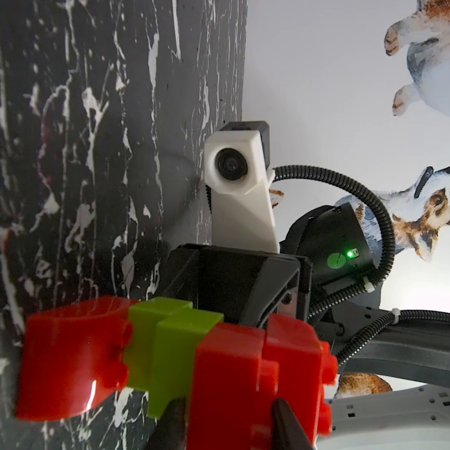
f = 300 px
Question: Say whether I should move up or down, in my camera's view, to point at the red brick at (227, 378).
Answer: up

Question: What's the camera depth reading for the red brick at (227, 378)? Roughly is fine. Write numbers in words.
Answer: eighty-six millimetres

